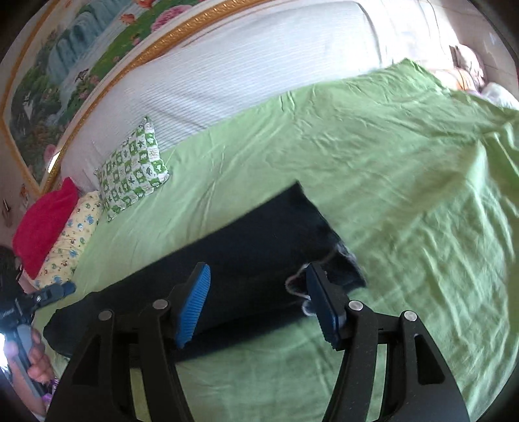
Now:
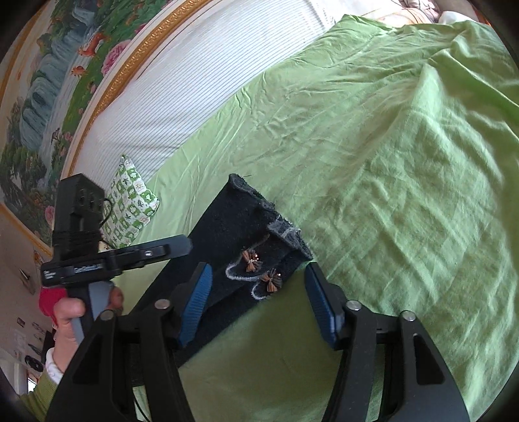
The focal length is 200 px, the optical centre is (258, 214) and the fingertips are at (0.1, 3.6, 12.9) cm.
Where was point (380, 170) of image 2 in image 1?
[433, 223]
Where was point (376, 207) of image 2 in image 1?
[426, 253]
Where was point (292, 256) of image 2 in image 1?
[354, 282]
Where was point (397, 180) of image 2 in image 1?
[444, 236]
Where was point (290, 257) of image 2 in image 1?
[352, 283]
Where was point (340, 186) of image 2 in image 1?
[396, 226]
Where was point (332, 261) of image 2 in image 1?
[384, 290]
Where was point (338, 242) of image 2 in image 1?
[391, 274]
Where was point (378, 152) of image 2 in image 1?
[434, 207]
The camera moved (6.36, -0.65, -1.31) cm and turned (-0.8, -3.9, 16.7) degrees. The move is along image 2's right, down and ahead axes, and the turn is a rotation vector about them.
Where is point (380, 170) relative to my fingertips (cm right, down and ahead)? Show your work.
In image 1: (433, 223)
Lens distortion: too large to triangulate
Estimated depth: about 12.5 cm
Right of the camera: about 9.0 cm
Down from the camera: about -3.2 cm
Offset = (right, down, depth) - fingertips = (9.0, -3.2, 12.5) - (0.1, 3.6, 12.9) = (8.9, -6.8, -0.4) cm
Would closing now pinch that exact spot? no
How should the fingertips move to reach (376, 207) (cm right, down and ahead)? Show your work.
In image 1: (426, 253)
Lens distortion: too large to triangulate
Estimated depth: about 11.6 cm
Right of the camera: about 7.8 cm
Down from the camera: about -0.5 cm
Offset = (right, down, depth) - fingertips = (7.8, -0.5, 11.6) - (0.1, 3.6, 12.9) = (7.7, -4.1, -1.3) cm
Would closing now pinch that exact spot? no
